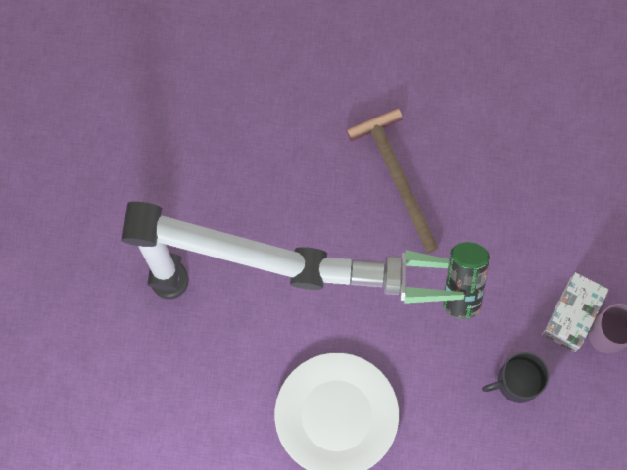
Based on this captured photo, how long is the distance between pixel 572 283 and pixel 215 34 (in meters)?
0.860

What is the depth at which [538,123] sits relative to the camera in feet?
9.296

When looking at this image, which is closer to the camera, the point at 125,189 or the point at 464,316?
the point at 464,316

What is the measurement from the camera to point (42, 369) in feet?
8.971

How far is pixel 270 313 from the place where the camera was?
2754 millimetres

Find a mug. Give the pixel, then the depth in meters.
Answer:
[521, 378], 2.720 meters

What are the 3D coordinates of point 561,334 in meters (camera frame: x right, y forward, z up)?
(0.460, 2.666, -0.184)

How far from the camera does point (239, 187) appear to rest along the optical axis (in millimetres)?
2810

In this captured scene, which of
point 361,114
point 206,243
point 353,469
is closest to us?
point 206,243

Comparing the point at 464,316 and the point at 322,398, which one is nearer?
the point at 464,316

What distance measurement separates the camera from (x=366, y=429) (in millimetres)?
2701

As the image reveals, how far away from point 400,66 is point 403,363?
59.4cm

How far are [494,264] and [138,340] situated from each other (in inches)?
27.41

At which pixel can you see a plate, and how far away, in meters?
[336,413], 2.708 meters

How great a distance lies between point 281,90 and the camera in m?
2.852

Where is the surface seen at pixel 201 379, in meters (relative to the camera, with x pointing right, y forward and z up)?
(-0.212, 2.728, -0.274)

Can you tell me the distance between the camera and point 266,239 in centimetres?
278.6

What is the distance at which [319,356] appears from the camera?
2713 millimetres

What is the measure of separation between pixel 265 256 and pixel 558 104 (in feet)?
2.599
